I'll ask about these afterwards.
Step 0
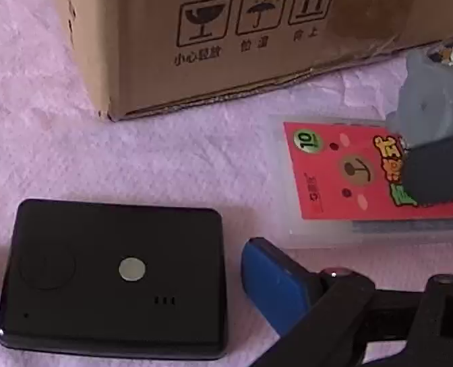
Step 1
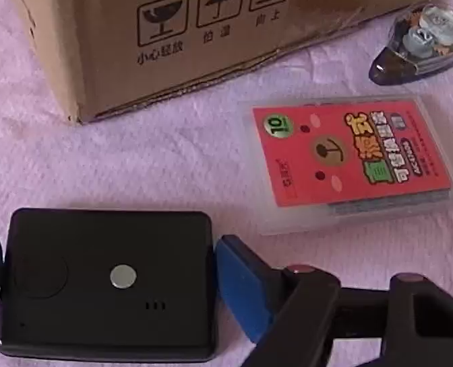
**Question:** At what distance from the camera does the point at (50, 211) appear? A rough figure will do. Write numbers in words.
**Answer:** six inches

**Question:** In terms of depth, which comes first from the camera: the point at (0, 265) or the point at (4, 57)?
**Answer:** the point at (0, 265)

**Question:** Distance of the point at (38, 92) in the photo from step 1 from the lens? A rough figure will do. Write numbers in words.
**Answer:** eight inches

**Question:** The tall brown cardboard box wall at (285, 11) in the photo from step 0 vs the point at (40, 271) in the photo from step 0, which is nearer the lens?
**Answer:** the point at (40, 271) in the photo from step 0

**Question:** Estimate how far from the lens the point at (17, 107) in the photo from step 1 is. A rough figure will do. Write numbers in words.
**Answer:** eight inches

